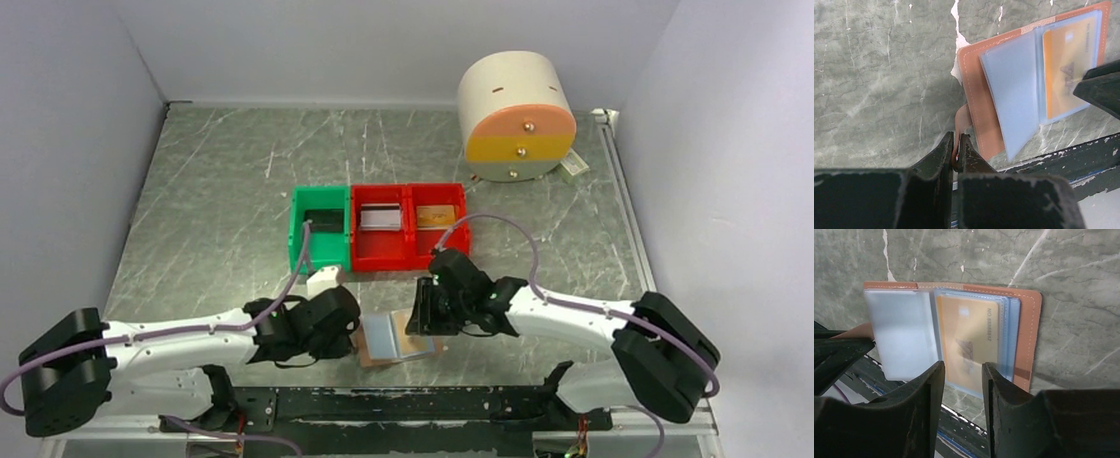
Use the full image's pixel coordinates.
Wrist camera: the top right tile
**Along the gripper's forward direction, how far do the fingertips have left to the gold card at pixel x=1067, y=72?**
0.064 meters.

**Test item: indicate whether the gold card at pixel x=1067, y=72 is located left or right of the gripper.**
Right.

